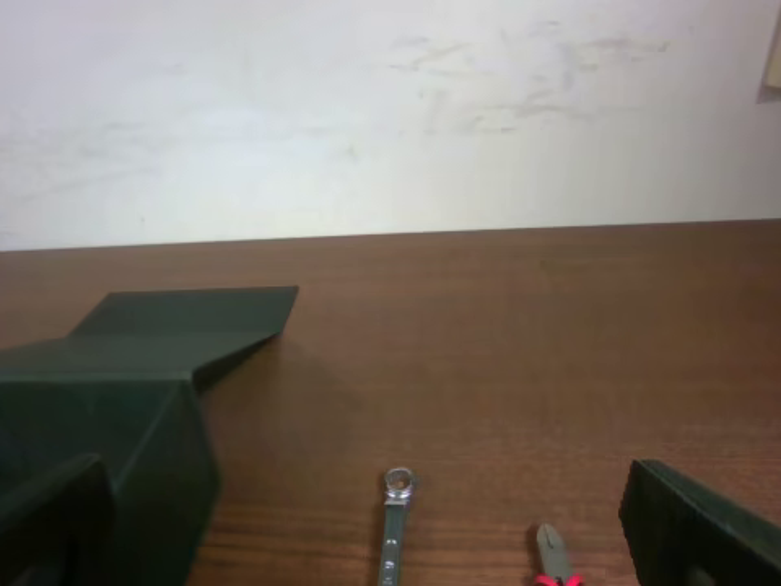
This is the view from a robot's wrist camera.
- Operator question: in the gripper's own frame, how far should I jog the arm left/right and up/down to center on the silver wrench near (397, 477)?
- 19 mm right, 173 mm down
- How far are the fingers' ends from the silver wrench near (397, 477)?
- 251 mm
